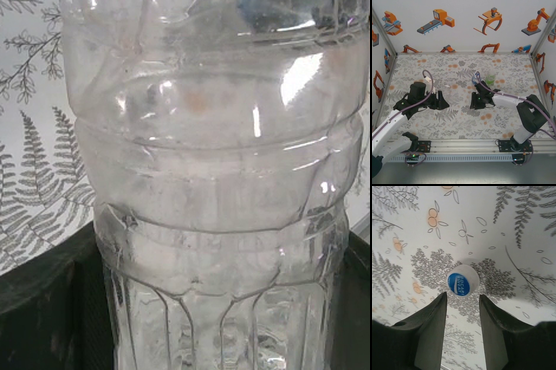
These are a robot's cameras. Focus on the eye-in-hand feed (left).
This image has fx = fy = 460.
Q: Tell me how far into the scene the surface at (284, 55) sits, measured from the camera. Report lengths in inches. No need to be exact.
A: 3 inches
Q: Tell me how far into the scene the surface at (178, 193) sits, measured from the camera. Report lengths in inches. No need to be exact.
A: 4 inches
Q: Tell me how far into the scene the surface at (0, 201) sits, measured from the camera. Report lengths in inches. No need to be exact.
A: 10 inches
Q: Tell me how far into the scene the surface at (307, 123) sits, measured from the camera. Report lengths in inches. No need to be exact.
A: 3 inches
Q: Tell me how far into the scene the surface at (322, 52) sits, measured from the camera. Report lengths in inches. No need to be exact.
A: 3 inches
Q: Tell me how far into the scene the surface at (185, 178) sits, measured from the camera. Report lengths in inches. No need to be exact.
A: 3 inches
